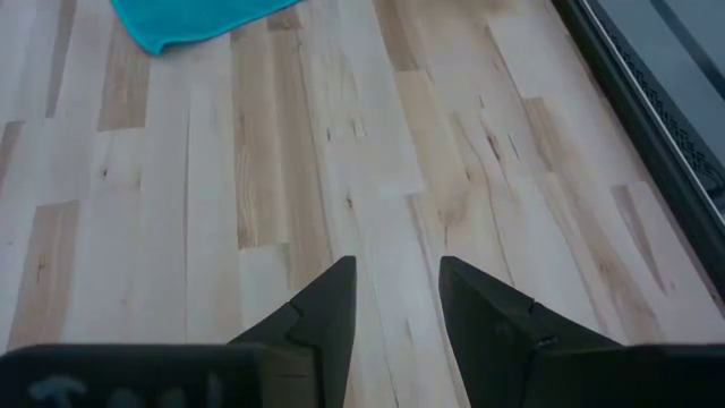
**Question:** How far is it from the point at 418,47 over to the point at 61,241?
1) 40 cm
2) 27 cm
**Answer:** 1) 40 cm

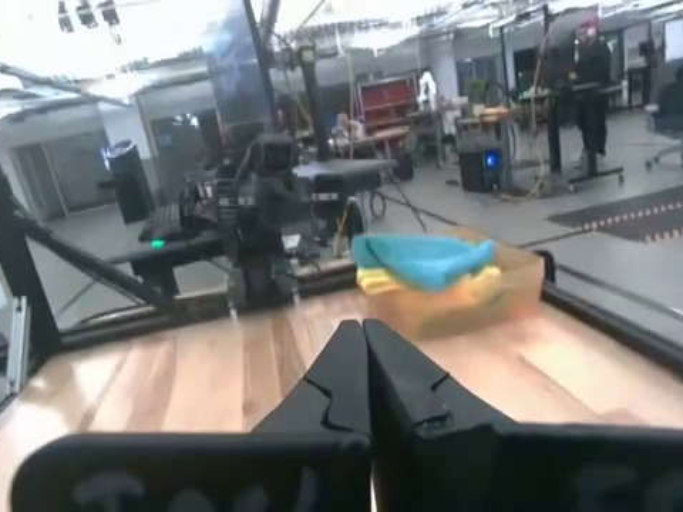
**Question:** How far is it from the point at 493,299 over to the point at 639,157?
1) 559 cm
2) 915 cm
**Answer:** 1) 559 cm

